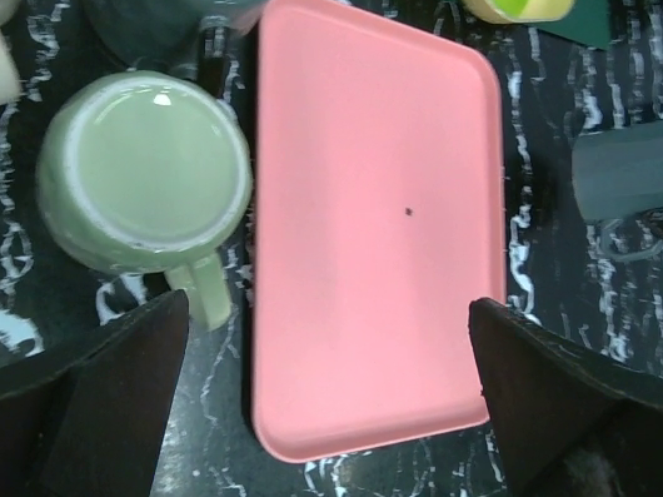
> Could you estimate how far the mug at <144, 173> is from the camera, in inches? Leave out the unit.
7.5
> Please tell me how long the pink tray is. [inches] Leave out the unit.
12.2
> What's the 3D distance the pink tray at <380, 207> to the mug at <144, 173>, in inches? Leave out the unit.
7.9
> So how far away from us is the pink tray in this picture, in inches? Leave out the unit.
14.1
